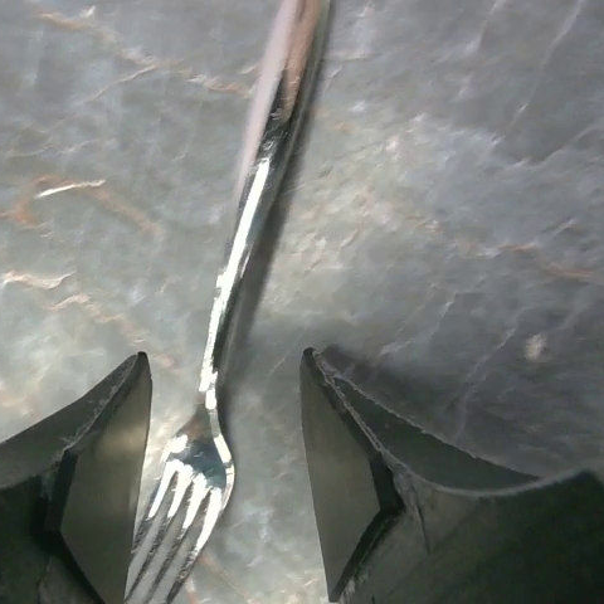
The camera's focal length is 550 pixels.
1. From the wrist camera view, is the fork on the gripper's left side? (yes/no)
Yes.
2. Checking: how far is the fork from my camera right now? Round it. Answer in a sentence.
I'd estimate 18 cm.
